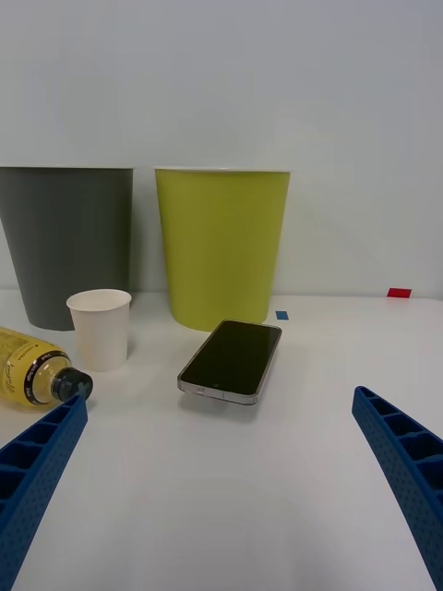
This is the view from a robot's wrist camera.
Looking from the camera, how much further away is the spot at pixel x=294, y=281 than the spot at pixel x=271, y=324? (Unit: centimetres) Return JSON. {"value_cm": 12.1}
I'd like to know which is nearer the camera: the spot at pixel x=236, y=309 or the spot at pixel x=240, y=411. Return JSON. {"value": "spot at pixel x=240, y=411"}
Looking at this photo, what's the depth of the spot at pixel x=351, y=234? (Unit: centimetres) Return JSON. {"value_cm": 65.5}
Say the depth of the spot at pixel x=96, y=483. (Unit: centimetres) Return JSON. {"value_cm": 27.8}
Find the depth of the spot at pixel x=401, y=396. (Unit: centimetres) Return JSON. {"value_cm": 39.5}
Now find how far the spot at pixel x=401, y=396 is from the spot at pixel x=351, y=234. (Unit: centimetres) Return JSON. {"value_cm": 34.5}
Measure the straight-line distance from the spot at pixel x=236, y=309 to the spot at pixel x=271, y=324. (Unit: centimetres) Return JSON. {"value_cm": 7.2}
